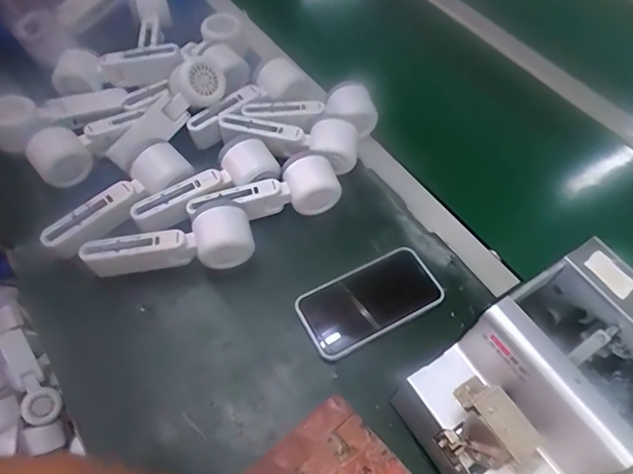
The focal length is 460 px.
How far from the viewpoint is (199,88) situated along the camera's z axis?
515 millimetres

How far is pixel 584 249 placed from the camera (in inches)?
13.89

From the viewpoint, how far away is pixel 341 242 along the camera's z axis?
0.506 meters

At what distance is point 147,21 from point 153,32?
0.55 inches

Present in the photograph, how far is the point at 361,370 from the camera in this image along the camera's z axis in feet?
1.449

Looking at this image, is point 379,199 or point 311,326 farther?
point 379,199

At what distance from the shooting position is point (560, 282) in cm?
36.8

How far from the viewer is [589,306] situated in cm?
35.2

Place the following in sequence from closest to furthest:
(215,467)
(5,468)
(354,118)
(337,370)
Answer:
1. (5,468)
2. (215,467)
3. (337,370)
4. (354,118)

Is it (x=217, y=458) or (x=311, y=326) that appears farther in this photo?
(x=311, y=326)

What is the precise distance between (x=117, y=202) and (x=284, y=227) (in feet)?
0.570

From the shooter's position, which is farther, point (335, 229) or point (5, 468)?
point (335, 229)

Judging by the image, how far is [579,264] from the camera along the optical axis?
0.347 m

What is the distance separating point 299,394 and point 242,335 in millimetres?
82

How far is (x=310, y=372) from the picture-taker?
1.430ft

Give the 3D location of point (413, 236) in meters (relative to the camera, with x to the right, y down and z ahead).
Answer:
(0.107, 0.000, 0.509)

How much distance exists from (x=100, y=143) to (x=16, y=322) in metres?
0.406

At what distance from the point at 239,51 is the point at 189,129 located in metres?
0.162

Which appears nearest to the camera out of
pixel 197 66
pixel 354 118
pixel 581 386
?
pixel 581 386

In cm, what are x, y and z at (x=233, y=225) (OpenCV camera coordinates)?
(-8.7, -1.2, 48.8)

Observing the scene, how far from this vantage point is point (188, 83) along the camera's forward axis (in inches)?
19.98

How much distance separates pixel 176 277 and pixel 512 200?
1.098 meters

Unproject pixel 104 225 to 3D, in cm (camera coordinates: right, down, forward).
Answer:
(-21.8, -1.2, 47.6)
